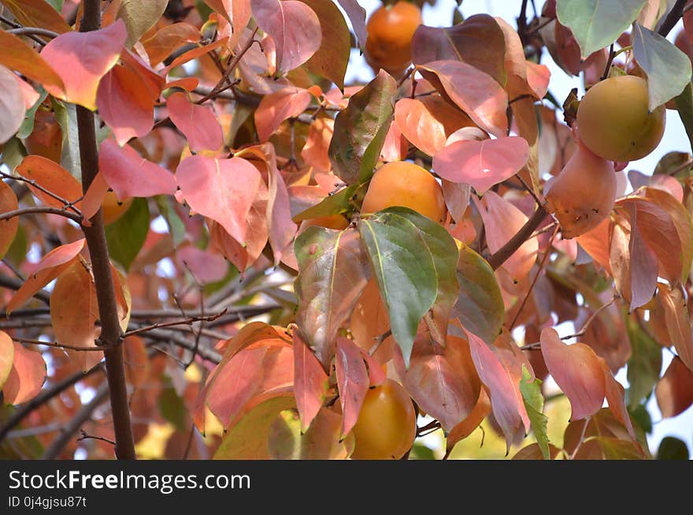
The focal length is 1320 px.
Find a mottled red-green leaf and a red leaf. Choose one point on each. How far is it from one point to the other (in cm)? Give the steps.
Mottled red-green leaf: at (328, 285), depth: about 96.6 cm
Red leaf: at (499, 389), depth: about 98.1 cm
Offset across the image: about 14.9 cm
Depth offset = 98.1 - 96.6 = 1.5 cm
Distance = sqrt(offset across the image^2 + depth offset^2) = sqrt(14.9^2 + 1.5^2) = 15.0 cm
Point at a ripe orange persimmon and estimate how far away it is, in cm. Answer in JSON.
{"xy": [620, 119], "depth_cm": 98.6}
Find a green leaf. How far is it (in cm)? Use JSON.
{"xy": [406, 266], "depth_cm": 93.5}
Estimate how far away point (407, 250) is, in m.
0.94
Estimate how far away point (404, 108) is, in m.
1.11
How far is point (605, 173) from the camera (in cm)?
103.8
